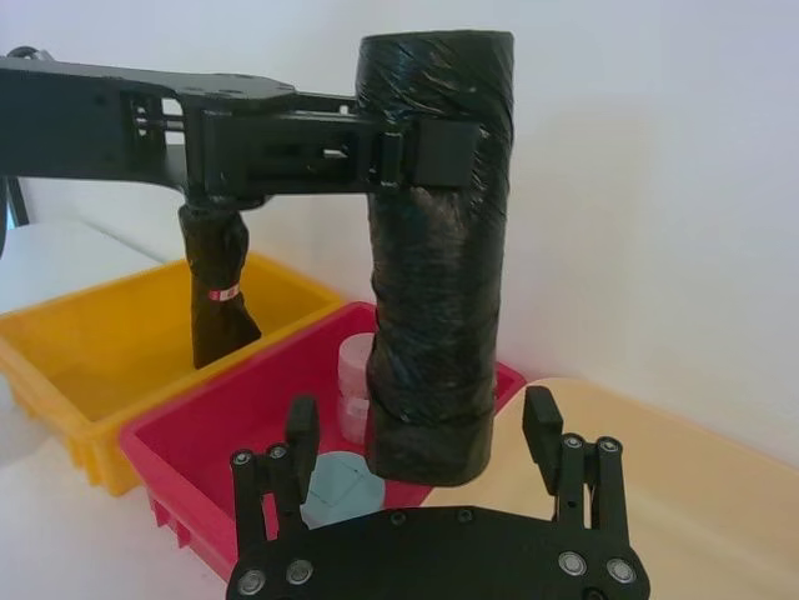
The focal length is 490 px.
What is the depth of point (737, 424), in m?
0.339
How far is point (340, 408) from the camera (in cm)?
39.5
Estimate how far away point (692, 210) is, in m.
0.304
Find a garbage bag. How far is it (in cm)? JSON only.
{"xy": [437, 238], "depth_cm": 14.8}
